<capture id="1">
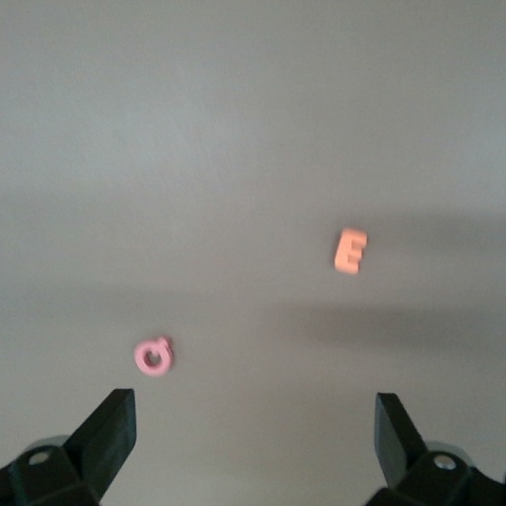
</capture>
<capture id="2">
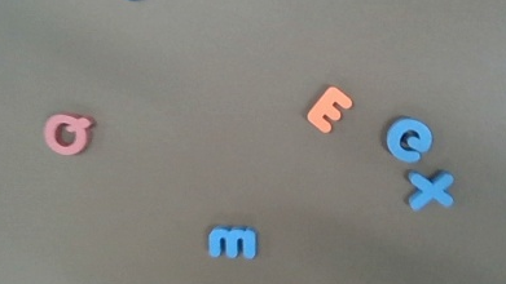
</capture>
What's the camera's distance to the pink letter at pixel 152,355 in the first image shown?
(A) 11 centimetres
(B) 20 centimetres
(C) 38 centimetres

C

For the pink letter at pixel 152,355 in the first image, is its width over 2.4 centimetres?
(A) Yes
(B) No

A

